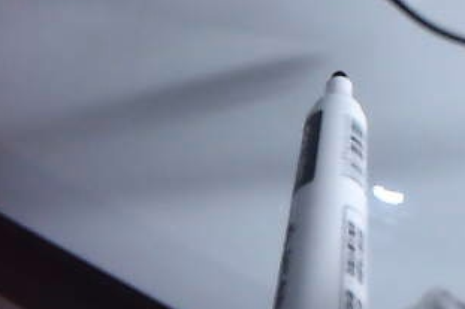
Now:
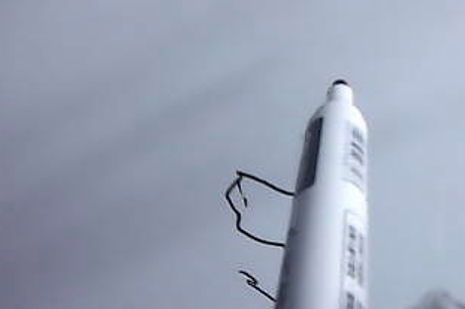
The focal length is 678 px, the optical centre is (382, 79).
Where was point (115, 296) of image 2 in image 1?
[101, 87]
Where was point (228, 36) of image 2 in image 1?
out of view
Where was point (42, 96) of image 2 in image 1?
out of view
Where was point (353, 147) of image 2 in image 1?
moved
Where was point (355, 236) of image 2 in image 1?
moved
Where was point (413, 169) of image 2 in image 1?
out of view
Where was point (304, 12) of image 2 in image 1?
out of view
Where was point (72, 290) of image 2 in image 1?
[26, 63]
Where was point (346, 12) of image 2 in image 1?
out of view
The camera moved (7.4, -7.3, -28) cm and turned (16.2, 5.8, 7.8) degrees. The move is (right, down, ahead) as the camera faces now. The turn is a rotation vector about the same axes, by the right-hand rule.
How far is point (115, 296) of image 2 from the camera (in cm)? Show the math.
In image 1: (101, 87)
Lens distortion: small
Corrected for the turn = (101, 87) rotated by (-16.2, -5.8, -7.8) degrees = (16, 338)
Shift in x = 16 - 115 = -99 px
Pixels from centre = 16 - 382 = -366 px
Depth = (focal length * move right - pixels from centre * move ahead) / shift = (678 * 7.4 - (-366) * (-28)) / (-99) = (5017.2 - 10248) / (-99) = -5230.8 / (-99) = 52.8 cm
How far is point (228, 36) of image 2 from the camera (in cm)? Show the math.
In image 1: out of view, so can't triangulate
Estimated depth ≈ 40.0 cm
